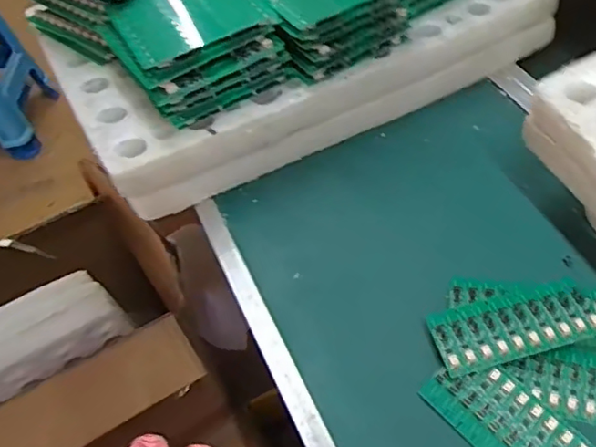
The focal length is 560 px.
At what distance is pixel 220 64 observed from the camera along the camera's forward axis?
0.583 m

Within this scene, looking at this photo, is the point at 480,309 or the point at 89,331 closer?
the point at 480,309

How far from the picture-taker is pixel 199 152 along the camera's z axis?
22.77 inches

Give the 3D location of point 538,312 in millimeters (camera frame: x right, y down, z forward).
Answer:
(204, 75, 443)

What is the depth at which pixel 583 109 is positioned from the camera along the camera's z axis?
1.425 ft

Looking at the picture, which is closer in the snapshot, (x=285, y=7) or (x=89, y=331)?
(x=285, y=7)

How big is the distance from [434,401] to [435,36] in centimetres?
42.1

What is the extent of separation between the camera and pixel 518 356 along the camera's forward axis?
41.7 cm

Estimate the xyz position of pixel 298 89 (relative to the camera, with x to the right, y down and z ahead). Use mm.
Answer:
(5, -136, 607)

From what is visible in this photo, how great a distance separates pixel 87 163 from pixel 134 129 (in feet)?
1.588

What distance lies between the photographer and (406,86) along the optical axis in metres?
0.651

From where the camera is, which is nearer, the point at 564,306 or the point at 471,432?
the point at 471,432

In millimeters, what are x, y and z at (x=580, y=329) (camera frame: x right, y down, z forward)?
(232, 87, 422)

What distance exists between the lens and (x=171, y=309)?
953mm

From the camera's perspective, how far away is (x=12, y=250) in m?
1.035

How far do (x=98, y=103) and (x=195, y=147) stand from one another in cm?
13.6

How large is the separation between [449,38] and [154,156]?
0.351 metres

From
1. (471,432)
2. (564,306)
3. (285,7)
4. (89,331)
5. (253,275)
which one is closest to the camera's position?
(471,432)

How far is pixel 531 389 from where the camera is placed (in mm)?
410

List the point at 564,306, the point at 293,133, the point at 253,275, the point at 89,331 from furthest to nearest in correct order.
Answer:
1. the point at 89,331
2. the point at 293,133
3. the point at 253,275
4. the point at 564,306

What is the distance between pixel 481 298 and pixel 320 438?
0.183m

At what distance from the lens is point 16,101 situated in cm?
205.0

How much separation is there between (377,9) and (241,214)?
25.7cm
